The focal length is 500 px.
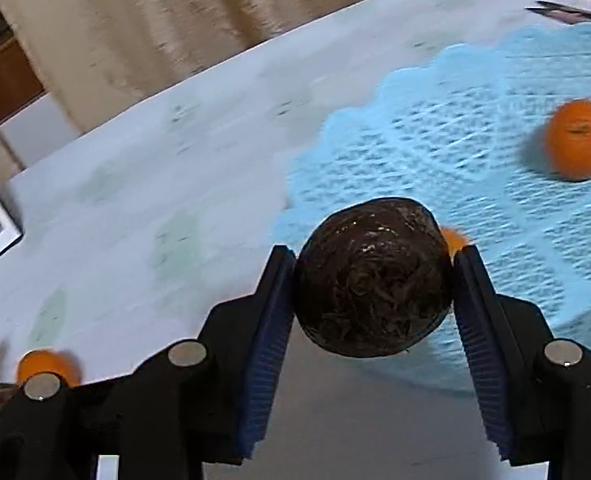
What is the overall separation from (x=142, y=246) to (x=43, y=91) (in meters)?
0.582

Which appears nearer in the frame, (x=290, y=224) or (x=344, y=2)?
(x=290, y=224)

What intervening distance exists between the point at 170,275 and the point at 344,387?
0.514ft

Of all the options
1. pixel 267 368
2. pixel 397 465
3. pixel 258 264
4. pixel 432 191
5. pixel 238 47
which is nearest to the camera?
pixel 267 368

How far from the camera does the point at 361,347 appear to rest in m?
0.117

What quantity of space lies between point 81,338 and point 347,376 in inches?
7.78

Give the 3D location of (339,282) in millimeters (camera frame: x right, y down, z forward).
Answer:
(10, 10, 112)

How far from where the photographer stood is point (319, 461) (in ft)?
0.623

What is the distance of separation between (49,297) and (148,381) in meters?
0.344

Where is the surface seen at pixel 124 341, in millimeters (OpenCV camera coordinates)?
(-107, 66, 295)

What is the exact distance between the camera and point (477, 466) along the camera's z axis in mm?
159

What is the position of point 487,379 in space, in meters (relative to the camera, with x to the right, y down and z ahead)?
(0.034, 0.027, 0.085)

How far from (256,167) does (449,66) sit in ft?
0.550

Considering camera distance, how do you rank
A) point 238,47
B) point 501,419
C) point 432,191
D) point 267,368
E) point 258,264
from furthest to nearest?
point 238,47 → point 258,264 → point 432,191 → point 267,368 → point 501,419

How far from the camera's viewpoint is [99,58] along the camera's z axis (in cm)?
71.1

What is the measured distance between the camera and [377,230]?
0.368 feet

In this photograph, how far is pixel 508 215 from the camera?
0.227 metres

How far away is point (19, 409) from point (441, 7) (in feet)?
1.596

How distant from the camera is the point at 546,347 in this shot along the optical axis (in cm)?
7.7

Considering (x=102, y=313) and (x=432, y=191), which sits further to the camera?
(x=102, y=313)

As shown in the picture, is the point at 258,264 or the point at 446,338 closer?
the point at 446,338

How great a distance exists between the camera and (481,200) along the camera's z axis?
0.243m

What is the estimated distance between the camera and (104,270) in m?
0.363
